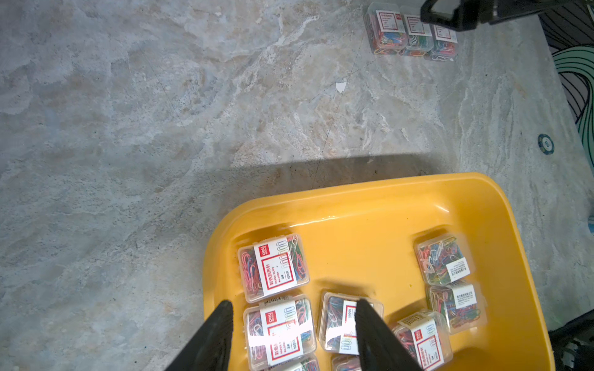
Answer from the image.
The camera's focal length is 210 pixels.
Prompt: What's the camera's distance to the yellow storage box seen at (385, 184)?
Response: I'd estimate 21.2 centimetres.

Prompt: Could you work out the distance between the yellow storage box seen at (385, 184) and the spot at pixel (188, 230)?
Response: I'd say 21.1 centimetres.

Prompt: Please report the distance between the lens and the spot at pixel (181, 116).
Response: Somewhere near 24.2 centimetres.

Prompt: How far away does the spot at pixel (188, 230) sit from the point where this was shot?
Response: Depth: 22.3 centimetres.

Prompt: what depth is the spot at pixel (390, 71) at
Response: 34.0 centimetres from the camera.

